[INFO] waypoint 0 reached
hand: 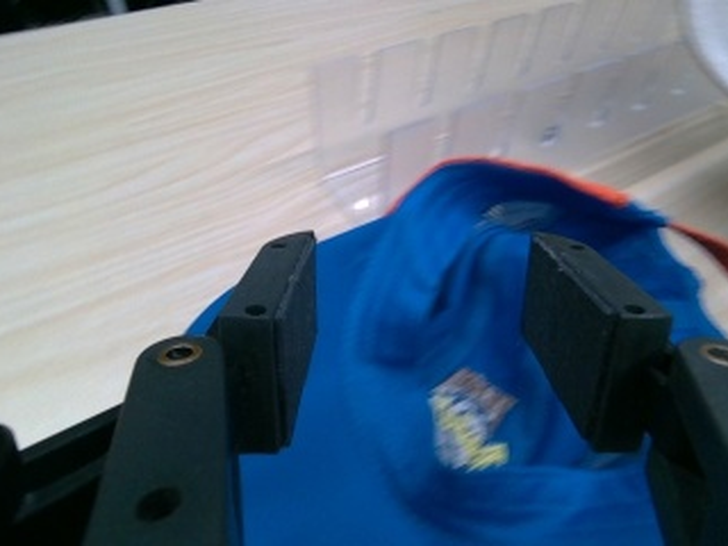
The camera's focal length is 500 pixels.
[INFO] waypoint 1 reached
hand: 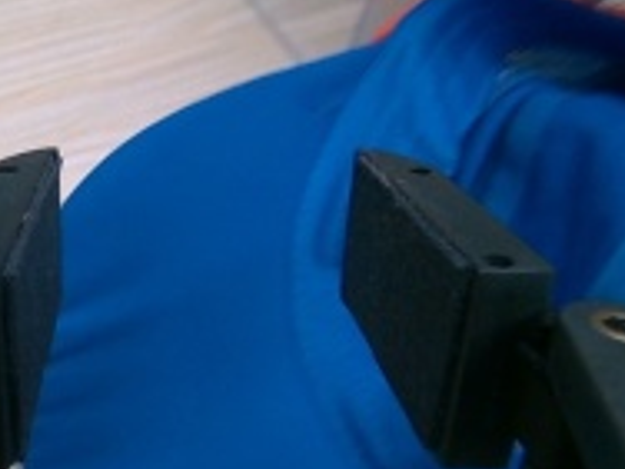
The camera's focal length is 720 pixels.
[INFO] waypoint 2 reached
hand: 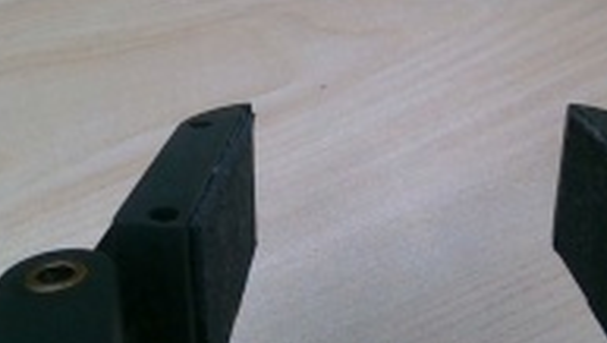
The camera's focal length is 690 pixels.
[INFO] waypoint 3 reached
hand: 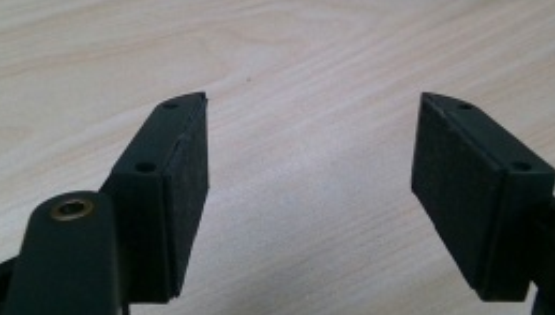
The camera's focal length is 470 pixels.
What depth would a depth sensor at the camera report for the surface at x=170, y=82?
17.2 centimeters
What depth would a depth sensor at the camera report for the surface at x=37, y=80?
17.3 centimeters
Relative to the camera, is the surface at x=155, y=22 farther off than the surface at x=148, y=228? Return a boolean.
true
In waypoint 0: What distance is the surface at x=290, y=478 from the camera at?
16.7 centimeters
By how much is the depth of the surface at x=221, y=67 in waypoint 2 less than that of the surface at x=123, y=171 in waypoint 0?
10.5 centimeters
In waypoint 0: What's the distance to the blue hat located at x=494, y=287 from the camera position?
20.0 centimeters
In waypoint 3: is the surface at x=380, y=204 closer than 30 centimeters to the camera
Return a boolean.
true
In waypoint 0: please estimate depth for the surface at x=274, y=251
10.2 centimeters
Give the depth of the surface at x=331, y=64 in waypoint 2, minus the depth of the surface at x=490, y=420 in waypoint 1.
9.3 centimeters
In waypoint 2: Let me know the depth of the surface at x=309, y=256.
15.2 centimeters
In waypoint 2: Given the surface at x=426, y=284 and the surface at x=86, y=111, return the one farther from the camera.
the surface at x=86, y=111
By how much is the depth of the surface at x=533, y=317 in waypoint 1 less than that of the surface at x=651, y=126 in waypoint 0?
22.7 centimeters
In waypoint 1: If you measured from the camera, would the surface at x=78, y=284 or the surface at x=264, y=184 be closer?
the surface at x=78, y=284
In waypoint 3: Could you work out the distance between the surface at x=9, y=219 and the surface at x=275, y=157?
8.5 centimeters
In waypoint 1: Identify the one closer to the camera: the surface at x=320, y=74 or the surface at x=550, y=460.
the surface at x=550, y=460
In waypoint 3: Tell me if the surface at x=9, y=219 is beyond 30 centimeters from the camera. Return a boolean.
false
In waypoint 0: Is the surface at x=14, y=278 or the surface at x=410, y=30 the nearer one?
the surface at x=14, y=278
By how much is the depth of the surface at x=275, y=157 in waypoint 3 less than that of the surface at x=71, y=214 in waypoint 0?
10.8 centimeters
